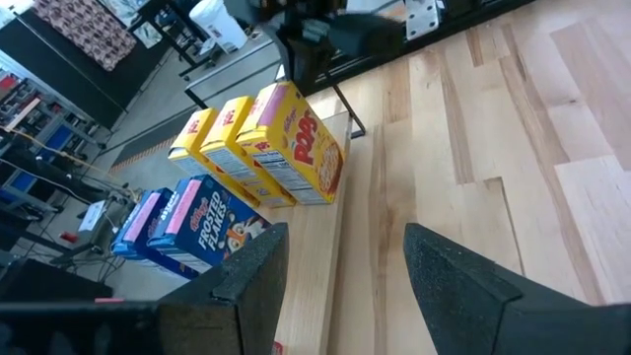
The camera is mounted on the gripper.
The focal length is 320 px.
Is the yellow cereal box at (x=286, y=138) more than 170 mm in width? Answer: no
how far away is the yellow cereal box at (x=286, y=138) from the camera in this shot
(in mm) Answer: 305
how long the yellow cereal box at (x=286, y=138) in real life
(in mm) Answer: 127
